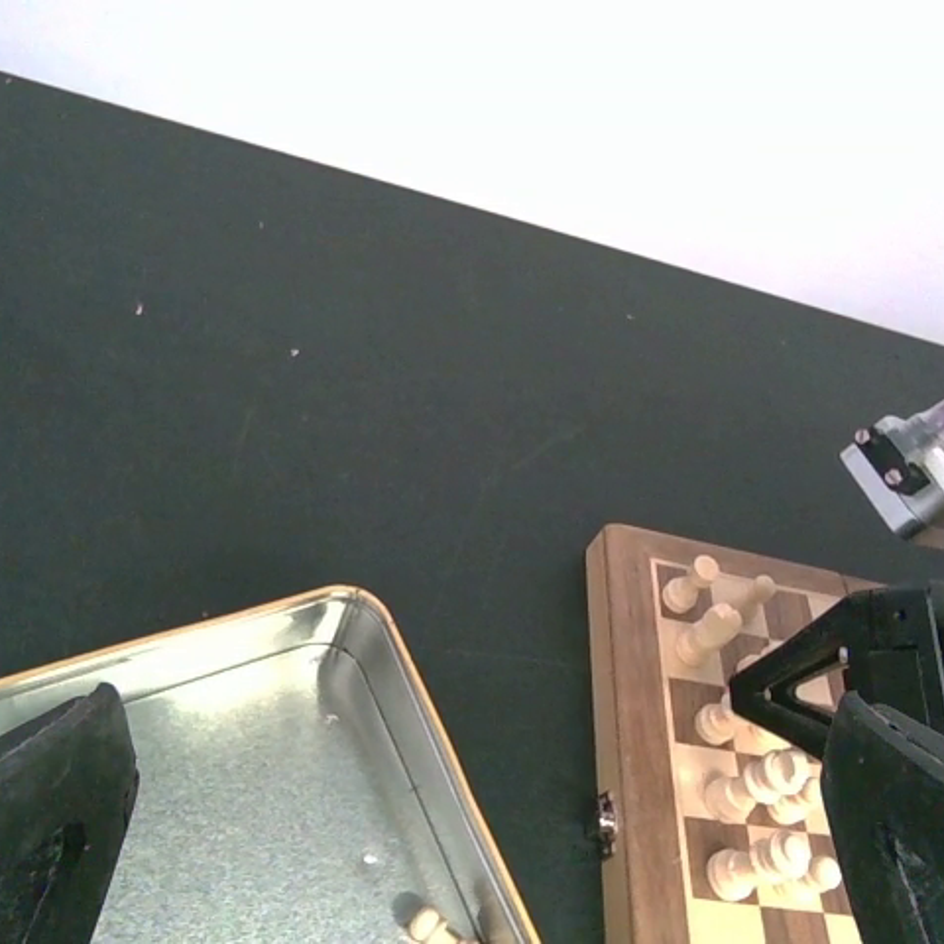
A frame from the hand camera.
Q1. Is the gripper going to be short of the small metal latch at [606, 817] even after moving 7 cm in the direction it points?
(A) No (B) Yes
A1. B

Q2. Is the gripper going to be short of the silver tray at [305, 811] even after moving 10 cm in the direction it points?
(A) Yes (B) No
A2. A

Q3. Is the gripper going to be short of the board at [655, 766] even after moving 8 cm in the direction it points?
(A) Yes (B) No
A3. A

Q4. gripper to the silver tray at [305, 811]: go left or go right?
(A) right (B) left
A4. B

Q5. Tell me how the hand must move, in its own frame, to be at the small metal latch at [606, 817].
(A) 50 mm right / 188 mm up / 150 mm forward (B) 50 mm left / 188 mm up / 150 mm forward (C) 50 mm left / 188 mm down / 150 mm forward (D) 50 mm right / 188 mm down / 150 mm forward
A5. D

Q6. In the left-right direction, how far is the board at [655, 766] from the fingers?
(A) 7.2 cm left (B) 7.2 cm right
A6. B

